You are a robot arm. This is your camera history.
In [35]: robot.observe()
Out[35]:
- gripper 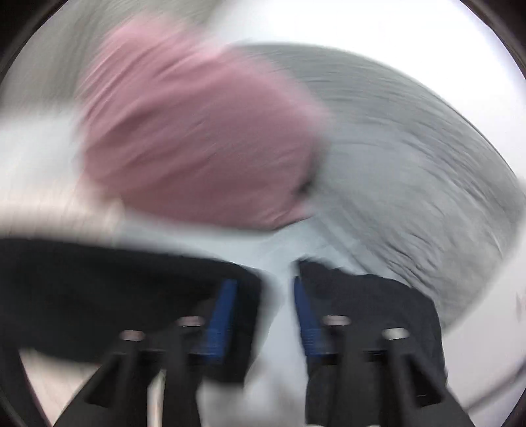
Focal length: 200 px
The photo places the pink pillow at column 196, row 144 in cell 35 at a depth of 308 mm.
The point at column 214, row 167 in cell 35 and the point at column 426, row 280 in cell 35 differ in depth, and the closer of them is the point at column 214, row 167 in cell 35.
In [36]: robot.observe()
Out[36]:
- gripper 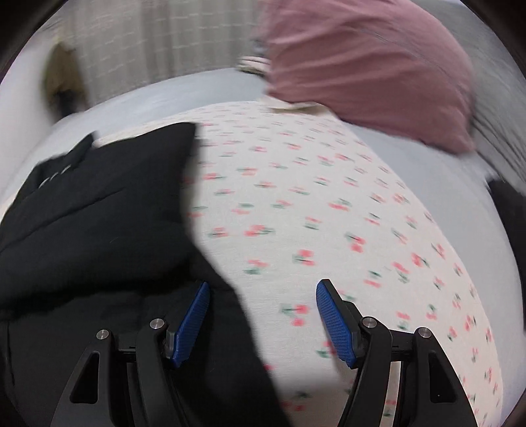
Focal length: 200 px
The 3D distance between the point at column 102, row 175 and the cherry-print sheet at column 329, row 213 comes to 243 mm.
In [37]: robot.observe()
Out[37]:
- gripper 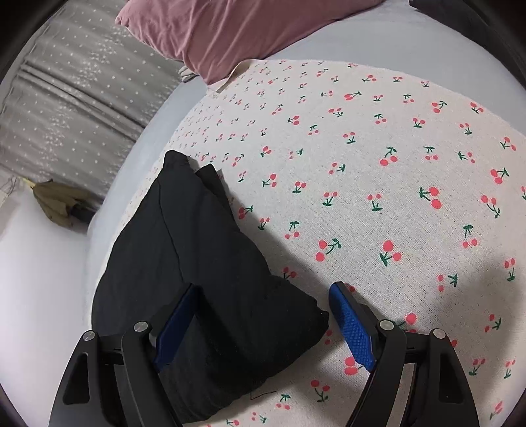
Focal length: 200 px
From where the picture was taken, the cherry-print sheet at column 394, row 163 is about 116 mm away.
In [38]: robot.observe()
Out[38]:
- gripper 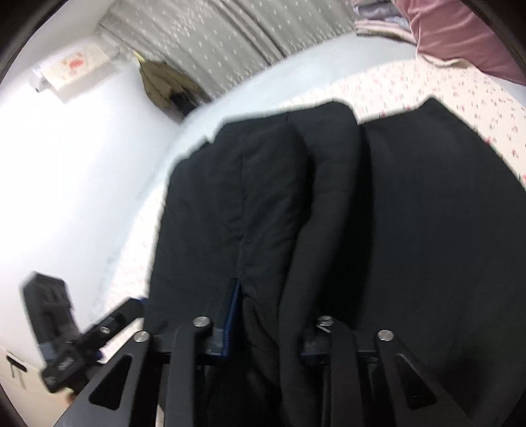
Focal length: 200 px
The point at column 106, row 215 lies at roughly 1185 mm from the camera.
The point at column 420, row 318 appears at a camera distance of 90 mm.
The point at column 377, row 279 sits 121 mm from the camera.
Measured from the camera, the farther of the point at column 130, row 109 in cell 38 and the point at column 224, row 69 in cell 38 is the point at column 224, row 69 in cell 38.
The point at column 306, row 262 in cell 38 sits 105 mm from the camera.
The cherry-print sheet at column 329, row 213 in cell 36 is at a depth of 170 mm.
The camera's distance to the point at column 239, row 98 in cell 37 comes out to 305 mm.
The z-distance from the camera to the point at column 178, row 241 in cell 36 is 121 mm.
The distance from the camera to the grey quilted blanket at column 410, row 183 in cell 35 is 406 mm.
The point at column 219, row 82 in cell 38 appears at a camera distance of 1788 mm.
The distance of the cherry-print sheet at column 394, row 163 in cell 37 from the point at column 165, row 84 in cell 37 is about 2303 mm.
